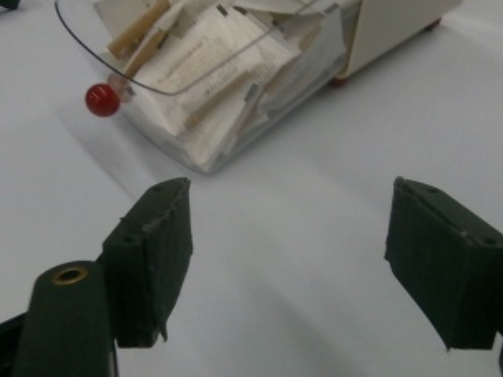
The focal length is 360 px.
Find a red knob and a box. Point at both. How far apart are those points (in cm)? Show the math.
Red knob: pixel (102, 97), depth ≈ 18.1 cm
Box: pixel (214, 50), depth ≈ 18.3 cm
Difference across the image ≈ 6.1 cm
Depth difference = 18.3 - 18.1 = 0.2 cm
Total distance = sqrt(difference across the image^2 + depth difference^2) = sqrt(6.1^2 + 0.2^2) = 6.1 cm
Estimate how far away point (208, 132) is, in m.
0.182
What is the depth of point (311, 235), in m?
0.171
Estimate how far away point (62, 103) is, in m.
0.234
